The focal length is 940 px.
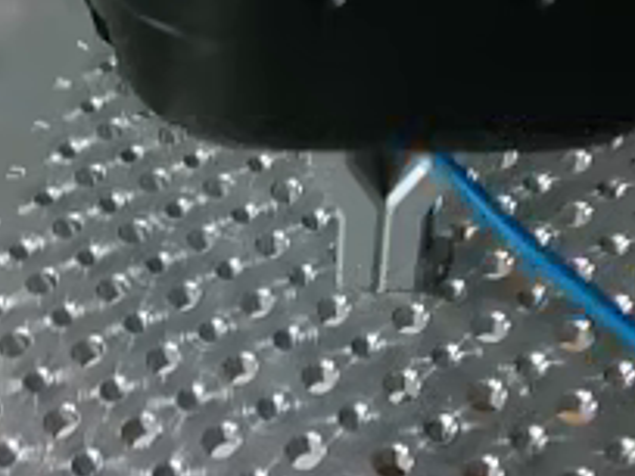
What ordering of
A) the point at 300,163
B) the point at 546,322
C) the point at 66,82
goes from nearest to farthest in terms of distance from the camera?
the point at 546,322
the point at 300,163
the point at 66,82

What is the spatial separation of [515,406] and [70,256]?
0.414 ft

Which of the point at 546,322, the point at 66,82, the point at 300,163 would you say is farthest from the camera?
the point at 66,82

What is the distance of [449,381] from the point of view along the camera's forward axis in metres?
0.228

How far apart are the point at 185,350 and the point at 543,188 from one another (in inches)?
4.28

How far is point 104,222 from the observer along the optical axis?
269 mm

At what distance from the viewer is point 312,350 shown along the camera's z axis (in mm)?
236

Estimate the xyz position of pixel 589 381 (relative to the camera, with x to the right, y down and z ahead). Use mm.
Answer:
(64, 34, 225)

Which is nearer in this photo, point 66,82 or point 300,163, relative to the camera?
point 300,163

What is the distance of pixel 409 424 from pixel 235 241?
7.3 centimetres

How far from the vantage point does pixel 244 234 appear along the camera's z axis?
262 millimetres

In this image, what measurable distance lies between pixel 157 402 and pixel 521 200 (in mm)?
112

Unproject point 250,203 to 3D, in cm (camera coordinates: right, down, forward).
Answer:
(-1.9, -1.0, 26.9)

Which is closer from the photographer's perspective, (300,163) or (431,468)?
(431,468)

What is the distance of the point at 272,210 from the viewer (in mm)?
267

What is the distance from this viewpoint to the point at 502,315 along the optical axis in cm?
23.8

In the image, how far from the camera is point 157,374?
0.235 meters

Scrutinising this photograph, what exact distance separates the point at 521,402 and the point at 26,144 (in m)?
0.169

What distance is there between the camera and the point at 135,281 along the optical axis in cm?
25.4

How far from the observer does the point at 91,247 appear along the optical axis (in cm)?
26.4

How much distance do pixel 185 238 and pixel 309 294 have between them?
41 mm

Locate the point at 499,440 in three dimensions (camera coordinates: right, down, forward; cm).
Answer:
(4.2, 4.6, 21.7)

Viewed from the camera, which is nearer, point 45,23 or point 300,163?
point 300,163
